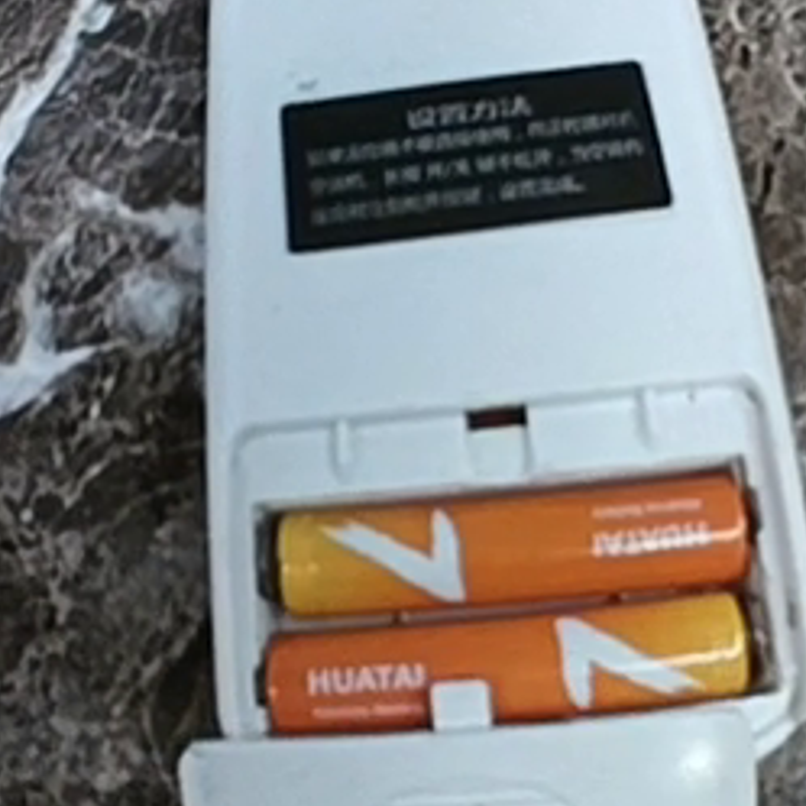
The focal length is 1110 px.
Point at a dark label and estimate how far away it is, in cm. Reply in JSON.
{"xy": [555, 144], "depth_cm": 10.7}
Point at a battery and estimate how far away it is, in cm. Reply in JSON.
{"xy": [668, 649], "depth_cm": 9.3}
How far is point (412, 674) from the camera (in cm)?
9.3
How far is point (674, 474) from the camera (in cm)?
9.8
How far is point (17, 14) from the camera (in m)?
0.14
